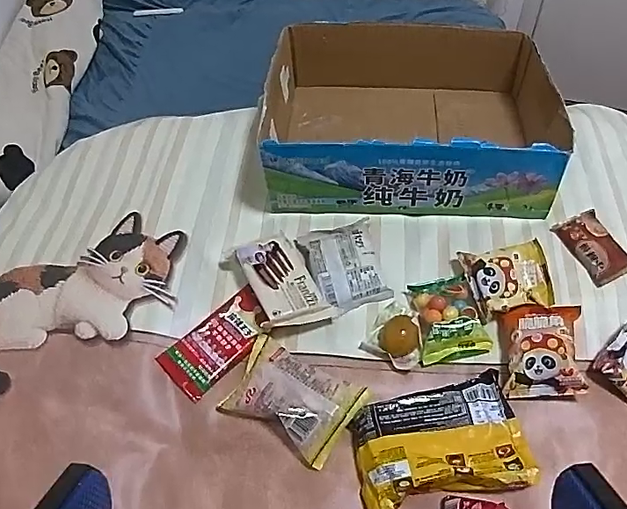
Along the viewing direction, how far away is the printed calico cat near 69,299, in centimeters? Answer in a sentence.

The distance between the lens and the printed calico cat near 69,299 is 55.2 centimeters.

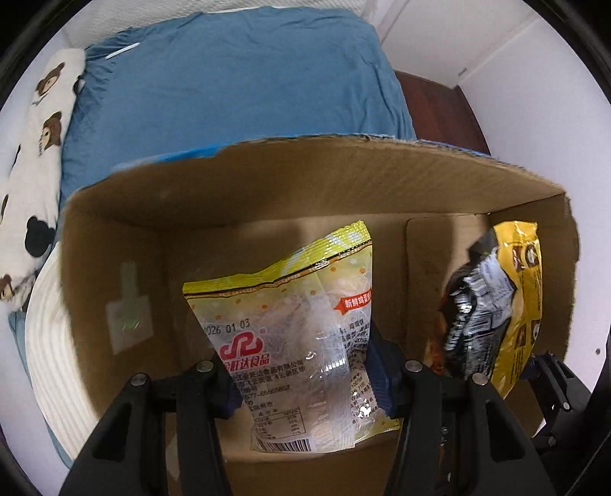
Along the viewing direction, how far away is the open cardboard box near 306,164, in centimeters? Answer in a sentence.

The distance between the lens and the open cardboard box near 306,164 is 9.3 centimeters.

